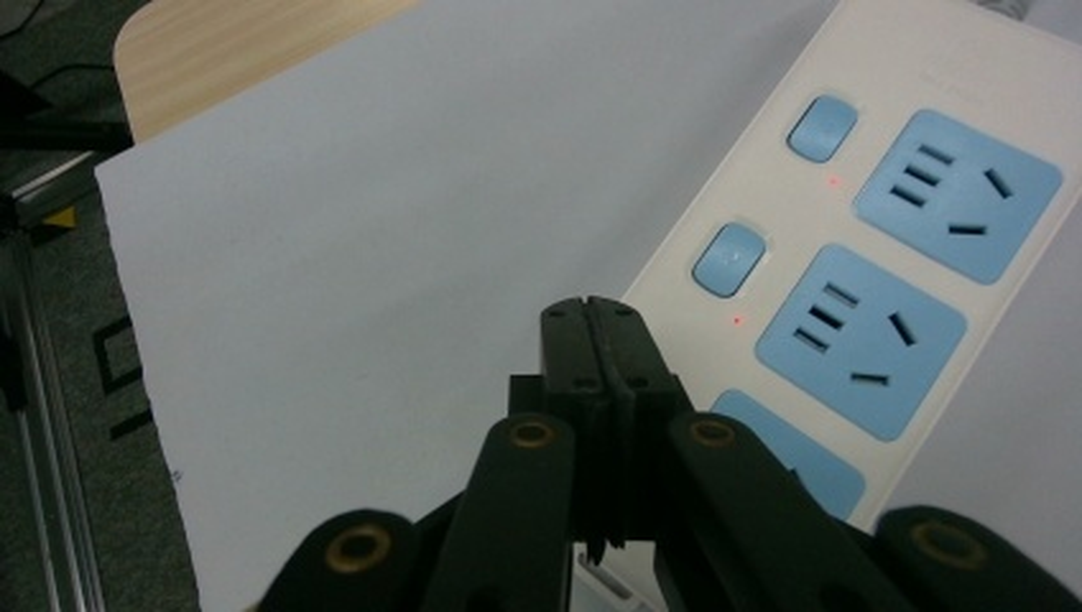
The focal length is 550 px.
To be horizontally centred in the photo, the blue switch seen at (828, 121) would need to move left.
the on-screen vertical direction for getting the blue switch seen at (828, 121) to the power strip seen at (825, 289) is down
